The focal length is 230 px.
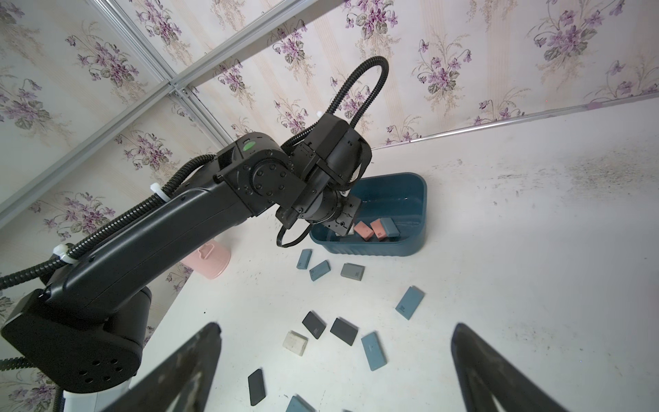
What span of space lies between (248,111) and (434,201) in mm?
652

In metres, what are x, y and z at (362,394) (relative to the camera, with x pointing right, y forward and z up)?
(0.046, 0.341, -0.261)

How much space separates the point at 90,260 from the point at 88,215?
57.3cm

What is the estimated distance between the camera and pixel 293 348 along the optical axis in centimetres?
42.2

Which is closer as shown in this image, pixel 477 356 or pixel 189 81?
pixel 477 356

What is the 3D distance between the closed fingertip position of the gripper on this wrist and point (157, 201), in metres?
0.217

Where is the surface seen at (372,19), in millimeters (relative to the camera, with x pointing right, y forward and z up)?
(91, 511, 382)

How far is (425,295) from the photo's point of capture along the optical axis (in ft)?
1.256

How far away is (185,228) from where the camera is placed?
0.730 feet

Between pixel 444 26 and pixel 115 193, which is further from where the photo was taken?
pixel 115 193

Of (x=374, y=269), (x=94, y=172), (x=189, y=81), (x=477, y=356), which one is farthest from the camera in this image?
(x=189, y=81)

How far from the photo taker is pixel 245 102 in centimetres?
76.4

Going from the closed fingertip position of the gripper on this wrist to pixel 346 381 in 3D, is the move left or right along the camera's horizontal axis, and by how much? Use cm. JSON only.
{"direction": "right", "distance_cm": 2.3}

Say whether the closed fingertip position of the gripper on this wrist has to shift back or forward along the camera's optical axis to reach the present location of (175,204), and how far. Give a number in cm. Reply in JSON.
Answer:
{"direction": "forward", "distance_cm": 12.0}

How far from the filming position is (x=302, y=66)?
2.060 feet

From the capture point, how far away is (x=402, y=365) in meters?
0.340

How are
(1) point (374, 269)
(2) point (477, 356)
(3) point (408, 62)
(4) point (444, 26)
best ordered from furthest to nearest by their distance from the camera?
(3) point (408, 62) > (4) point (444, 26) > (1) point (374, 269) > (2) point (477, 356)

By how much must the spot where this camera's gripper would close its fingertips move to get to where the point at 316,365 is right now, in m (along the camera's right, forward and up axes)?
(-0.026, 0.298, -0.205)

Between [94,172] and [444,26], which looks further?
[94,172]

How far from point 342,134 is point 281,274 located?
0.391m

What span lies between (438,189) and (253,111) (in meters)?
0.628

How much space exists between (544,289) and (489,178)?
0.214 m

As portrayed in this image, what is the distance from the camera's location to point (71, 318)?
201mm

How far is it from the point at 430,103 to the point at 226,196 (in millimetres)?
567

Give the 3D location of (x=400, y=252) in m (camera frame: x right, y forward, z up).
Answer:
(0.126, 0.422, -0.081)

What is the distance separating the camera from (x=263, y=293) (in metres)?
0.543

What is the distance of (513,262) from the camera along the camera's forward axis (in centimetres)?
35.6
